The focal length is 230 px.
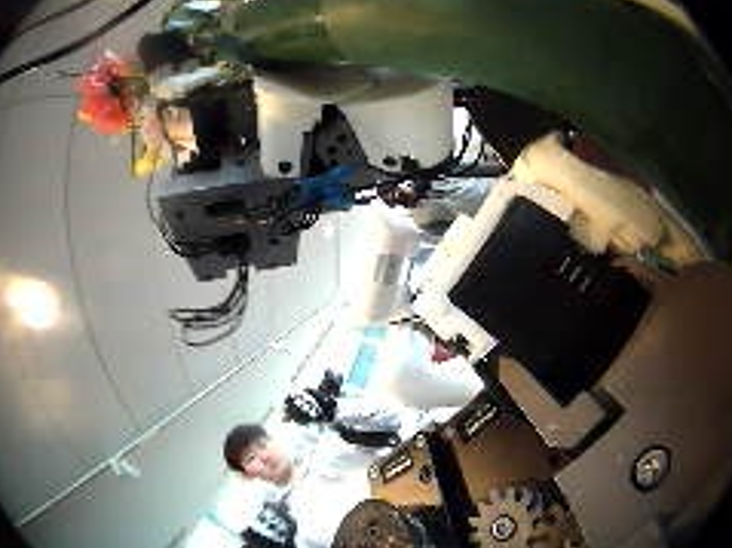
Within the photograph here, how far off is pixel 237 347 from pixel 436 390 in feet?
7.07

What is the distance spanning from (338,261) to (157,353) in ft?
9.44

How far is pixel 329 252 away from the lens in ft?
11.41

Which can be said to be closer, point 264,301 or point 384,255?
point 384,255

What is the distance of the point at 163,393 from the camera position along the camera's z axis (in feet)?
3.90

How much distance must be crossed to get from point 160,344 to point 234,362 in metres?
0.82

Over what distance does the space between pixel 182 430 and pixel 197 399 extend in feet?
1.07

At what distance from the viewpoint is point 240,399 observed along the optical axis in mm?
1993

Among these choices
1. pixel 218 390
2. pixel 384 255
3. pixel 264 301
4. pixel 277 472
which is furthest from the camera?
pixel 264 301

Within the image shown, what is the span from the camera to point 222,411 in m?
1.75

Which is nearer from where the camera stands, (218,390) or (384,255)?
(384,255)

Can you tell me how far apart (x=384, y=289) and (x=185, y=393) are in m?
1.99

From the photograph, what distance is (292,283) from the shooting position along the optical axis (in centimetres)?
273.7

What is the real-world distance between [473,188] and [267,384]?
2816 mm

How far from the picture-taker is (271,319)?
2.41m

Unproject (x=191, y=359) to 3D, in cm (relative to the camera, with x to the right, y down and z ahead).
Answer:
(-135.8, 67.0, 145.7)

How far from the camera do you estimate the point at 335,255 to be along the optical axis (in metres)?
3.65

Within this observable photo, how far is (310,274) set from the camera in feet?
10.15

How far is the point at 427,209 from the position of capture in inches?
60.21

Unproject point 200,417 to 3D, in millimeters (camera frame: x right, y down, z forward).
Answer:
(-1426, 1253, 1506)

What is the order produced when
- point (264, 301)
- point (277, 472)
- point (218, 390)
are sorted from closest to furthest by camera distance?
point (277, 472), point (218, 390), point (264, 301)

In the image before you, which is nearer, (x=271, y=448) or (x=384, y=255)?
(x=384, y=255)

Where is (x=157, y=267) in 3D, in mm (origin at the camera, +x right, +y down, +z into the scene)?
(-1340, -44, 1159)
